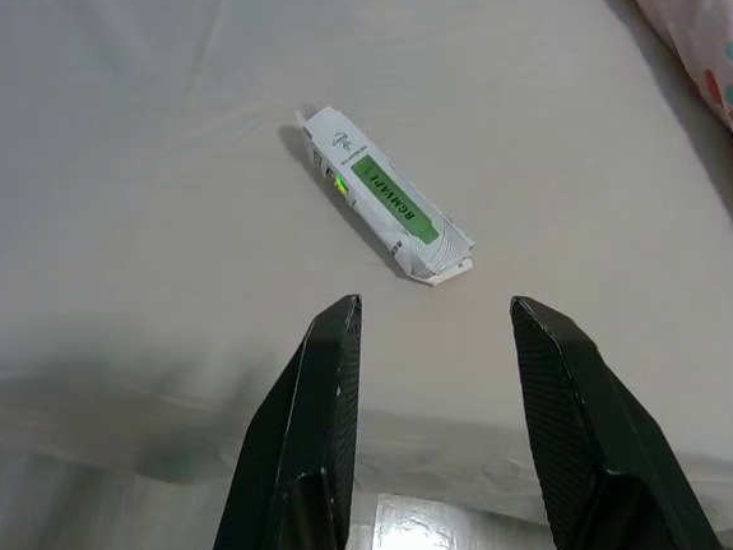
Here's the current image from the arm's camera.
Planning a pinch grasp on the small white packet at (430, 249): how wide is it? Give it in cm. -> 3.8 cm.
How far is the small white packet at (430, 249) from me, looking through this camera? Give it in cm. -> 32.5 cm.
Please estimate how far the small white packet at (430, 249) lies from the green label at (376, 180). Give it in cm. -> 5.9 cm.
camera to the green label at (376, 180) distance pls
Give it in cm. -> 34.3 cm.
